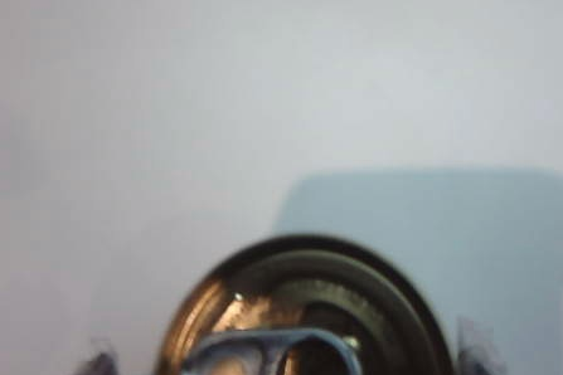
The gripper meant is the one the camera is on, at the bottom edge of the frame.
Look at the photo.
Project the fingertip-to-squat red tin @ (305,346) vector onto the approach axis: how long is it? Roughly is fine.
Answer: 6 mm
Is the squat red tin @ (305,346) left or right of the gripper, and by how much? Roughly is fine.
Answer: 3 mm right
